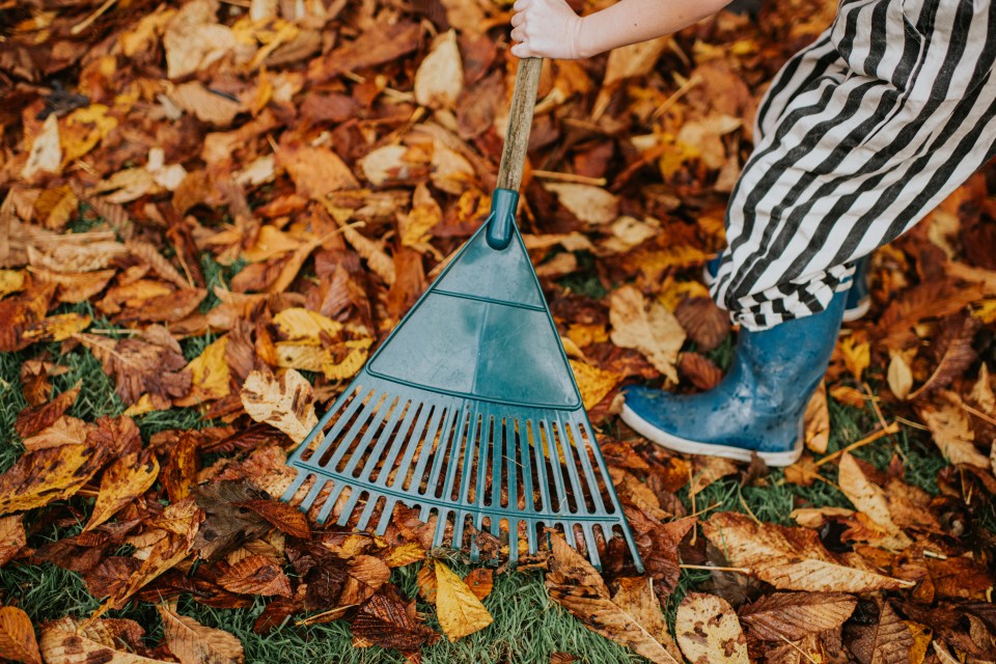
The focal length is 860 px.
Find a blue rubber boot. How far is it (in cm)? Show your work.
Position in the image: (747, 394)
Edge pixels: (656, 442), (836, 338)
Apparent span = √((836 − 656)² + (442 − 338)²) = 208 px
Actual span ≈ 23.3 cm
Distance = focal length × actual span ÷ apparent span = 860 × 23.3 ÷ 208 = 96.3 cm
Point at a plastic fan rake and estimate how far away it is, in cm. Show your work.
Position in the image: (470, 404)
Edge pixels: (445, 541), (532, 59)
Apparent span = √((532 − 445)² + (541 − 59)²) = 490 px
Actual span ≈ 49.5 cm
Distance = focal length × actual span ÷ apparent span = 860 × 49.5 ÷ 490 = 86.9 cm
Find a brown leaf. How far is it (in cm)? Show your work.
Position in the image: (792, 557)
Edge pixels: (702, 526), (906, 586)
Apparent span = √((906 − 702)² + (586 − 526)²) = 213 px
Actual span ≈ 21.5 cm
Distance = focal length × actual span ÷ apparent span = 860 × 21.5 ÷ 213 = 86.8 cm
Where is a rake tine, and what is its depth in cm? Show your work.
Position in the image: (466, 476)
Edge pixels: (455, 545), (475, 413)
Apparent span = √((475 − 455)² + (545 − 413)²) = 134 px
Actual span ≈ 12.8 cm
Distance = focal length × actual span ÷ apparent span = 860 × 12.8 ÷ 134 = 82.1 cm
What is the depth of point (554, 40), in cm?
80.1
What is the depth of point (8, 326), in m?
0.977
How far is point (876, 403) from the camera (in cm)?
105.7
